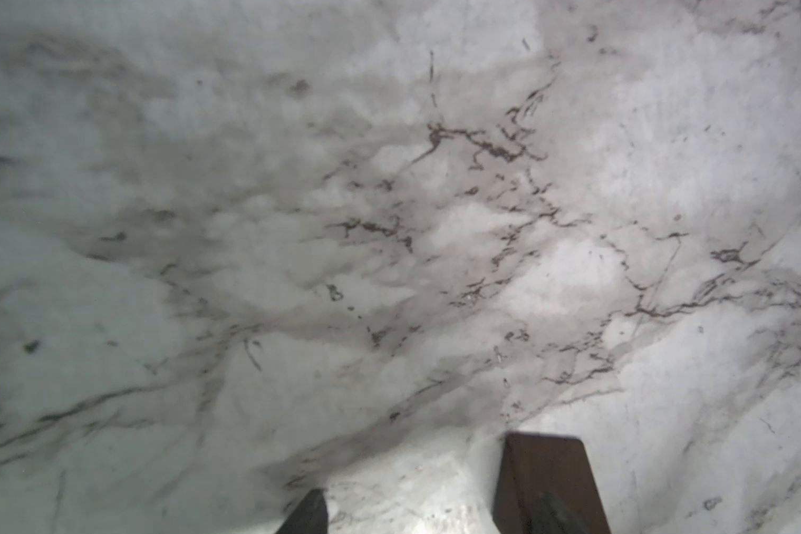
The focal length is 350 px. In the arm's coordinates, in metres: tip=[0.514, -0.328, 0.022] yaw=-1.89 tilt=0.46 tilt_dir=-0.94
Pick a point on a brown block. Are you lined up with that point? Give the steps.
Brown block: at (547, 472)
Spot straight below the gripper: (413, 484)
Offset right in the image ≈ 0.039 m
Offset up in the image ≈ 0.002 m
Image right, in the arm's axes = (cos(yaw), sin(yaw)) = (cos(-1.89), sin(-1.89)) = (-0.314, -0.949)
Image up, in the arm's axes = (-sin(yaw), cos(yaw)) = (0.949, -0.314)
Move = offset right × image right + offset up × image up = 0.039 × (-0.314, -0.949) + 0.002 × (0.949, -0.314) = (-0.010, -0.038) m
New position = tip + move = (0.514, -0.328) + (-0.010, -0.038) = (0.504, -0.366) m
Distance to move = √((-0.010)² + (-0.038)²) = 0.039 m
Lined up (within 0.02 m)? 0.039 ≥ 0.02, so no
